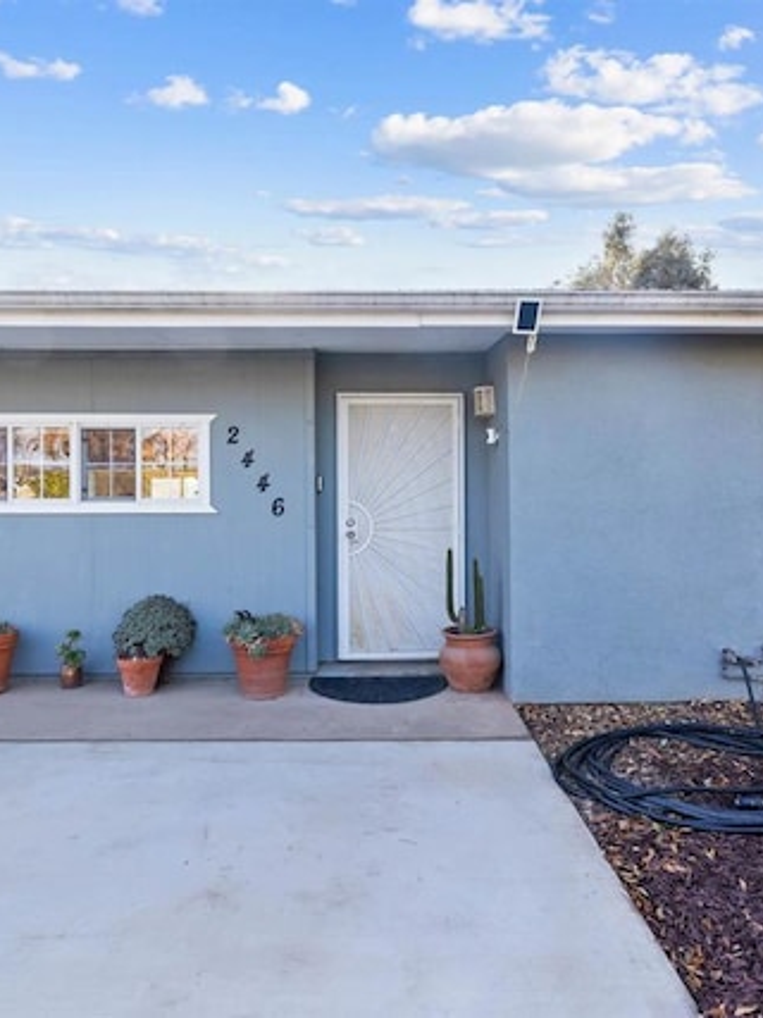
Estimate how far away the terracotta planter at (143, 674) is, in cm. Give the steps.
Endpoints: (116, 662), (163, 662)
Actual span ≈ 33.5 cm
Apparent span = 163 - 116 = 47 px
Focal length ≈ 800 px
Distance from the camera = focal length × actual span / apparent span = 800 × 33.5 / 47 = 570.2 cm
